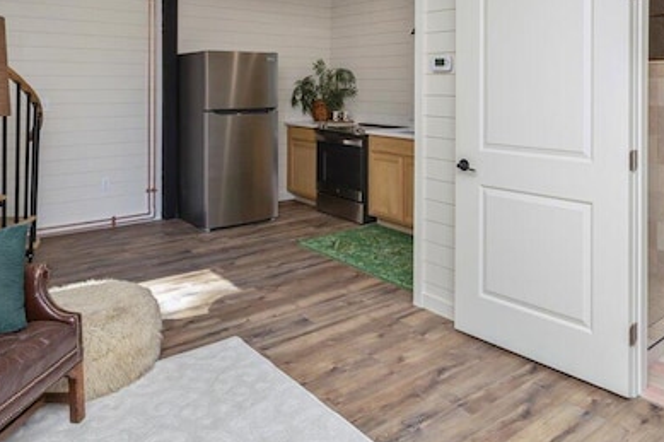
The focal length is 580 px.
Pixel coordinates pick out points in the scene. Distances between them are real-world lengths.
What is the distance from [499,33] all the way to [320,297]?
1954 millimetres

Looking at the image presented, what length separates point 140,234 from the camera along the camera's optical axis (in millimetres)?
5432

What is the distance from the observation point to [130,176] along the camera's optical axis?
19.1 feet

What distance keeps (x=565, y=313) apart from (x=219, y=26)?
4.78 meters

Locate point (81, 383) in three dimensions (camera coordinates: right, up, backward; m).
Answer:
(-0.99, -0.63, -2.40)

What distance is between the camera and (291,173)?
6745 mm

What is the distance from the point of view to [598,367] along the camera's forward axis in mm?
2642

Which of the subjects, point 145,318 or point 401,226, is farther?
point 401,226

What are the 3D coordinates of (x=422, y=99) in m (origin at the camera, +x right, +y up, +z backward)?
(0.54, 0.73, -3.42)

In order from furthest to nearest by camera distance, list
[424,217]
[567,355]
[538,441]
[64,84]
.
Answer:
[64,84], [424,217], [567,355], [538,441]

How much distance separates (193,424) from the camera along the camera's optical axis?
7.90ft

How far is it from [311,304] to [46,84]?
131 inches

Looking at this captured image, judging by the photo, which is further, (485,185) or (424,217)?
(424,217)

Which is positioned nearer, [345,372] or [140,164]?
[345,372]

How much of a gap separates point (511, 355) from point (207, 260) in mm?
2510

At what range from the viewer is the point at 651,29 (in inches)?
140

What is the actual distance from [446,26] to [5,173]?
3.70 m

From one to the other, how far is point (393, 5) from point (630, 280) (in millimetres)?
4292

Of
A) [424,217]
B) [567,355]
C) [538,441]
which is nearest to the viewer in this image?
[538,441]

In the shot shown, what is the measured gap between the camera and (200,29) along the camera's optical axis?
236 inches

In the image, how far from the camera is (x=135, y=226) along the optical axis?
5783mm

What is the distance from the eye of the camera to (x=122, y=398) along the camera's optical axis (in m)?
2.60

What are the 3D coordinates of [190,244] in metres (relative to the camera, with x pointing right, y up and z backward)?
(-1.21, -0.19, -5.07)
